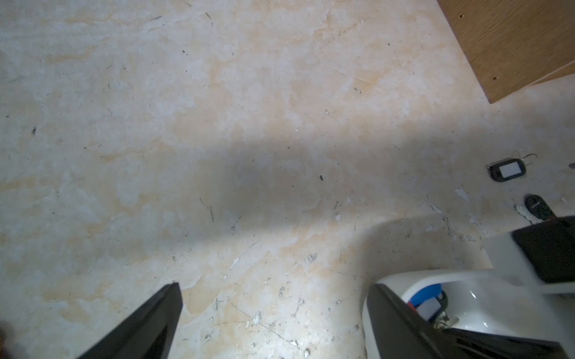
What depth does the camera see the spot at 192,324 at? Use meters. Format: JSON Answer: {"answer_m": 0.194}
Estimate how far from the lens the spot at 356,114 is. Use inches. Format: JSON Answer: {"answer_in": 10.1}
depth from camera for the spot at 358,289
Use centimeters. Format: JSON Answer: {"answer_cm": 21.3}
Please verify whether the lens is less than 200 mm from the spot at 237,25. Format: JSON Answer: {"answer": false}
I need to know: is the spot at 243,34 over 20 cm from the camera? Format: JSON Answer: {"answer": true}
